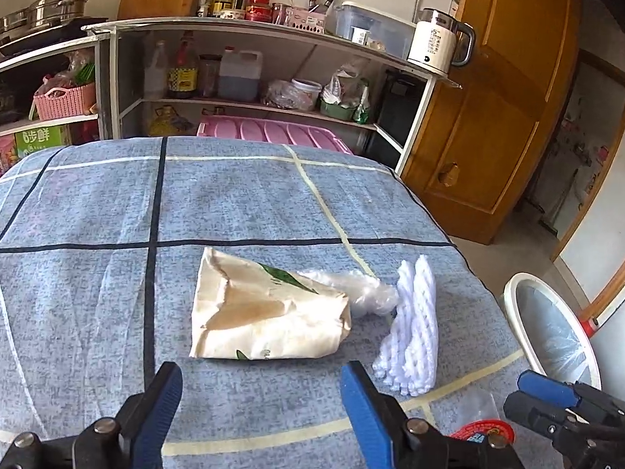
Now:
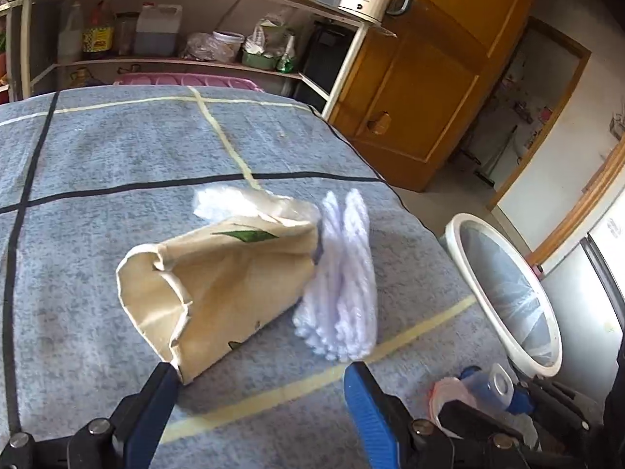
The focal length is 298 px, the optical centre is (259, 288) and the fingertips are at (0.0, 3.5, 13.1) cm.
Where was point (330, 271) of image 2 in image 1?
[401, 325]
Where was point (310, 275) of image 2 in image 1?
[388, 330]
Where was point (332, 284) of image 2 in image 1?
[402, 335]
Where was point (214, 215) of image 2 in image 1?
[323, 275]
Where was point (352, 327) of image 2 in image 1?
[414, 367]
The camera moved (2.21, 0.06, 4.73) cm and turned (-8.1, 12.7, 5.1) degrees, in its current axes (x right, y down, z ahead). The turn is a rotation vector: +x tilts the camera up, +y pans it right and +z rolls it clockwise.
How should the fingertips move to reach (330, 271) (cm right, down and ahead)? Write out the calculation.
Same point in image 1: (401, 325)
Lens distortion: too large to triangulate
Depth ≈ 15.3 cm
Right of the camera = (x − centre x) × depth / focal length = (330 − 259) × 15.3 / 298 = 3.6 cm
Down from the camera = (y − centre y) × depth / focal length = (271 − 288) × 15.3 / 298 = -0.9 cm
Offset = (right, down, depth) − fingertips = (3.6, -0.9, 15.3) − (0.0, 3.5, 13.1) = (3.6, -4.4, 2.2) cm
Would the fingertips close on that exact spot? no
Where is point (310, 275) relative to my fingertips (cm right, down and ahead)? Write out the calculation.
Same point in image 1: (388, 330)
Lens distortion: too large to triangulate
Depth ≈ 14.9 cm
Right of the camera = (x − centre x) × depth / focal length = (310 − 259) × 14.9 / 298 = 2.5 cm
Down from the camera = (y − centre y) × depth / focal length = (275 − 288) × 14.9 / 298 = -0.7 cm
Offset = (right, down, depth) − fingertips = (2.5, -0.7, 14.9) − (0.0, 3.5, 13.1) = (2.5, -4.2, 1.8) cm
Would the fingertips close on that exact spot? no
